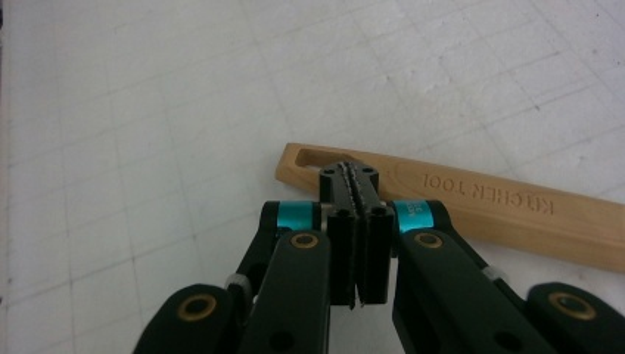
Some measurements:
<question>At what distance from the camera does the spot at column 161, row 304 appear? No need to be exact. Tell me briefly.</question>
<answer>About 109 millimetres from the camera.</answer>
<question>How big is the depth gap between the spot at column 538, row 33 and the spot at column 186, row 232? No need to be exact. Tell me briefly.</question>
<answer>Close to 21 millimetres.</answer>
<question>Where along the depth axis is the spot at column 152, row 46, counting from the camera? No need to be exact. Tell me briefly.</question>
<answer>Roughly 155 millimetres from the viewpoint.</answer>
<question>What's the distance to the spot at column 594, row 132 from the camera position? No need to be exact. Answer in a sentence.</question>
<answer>I'd say 120 millimetres.</answer>
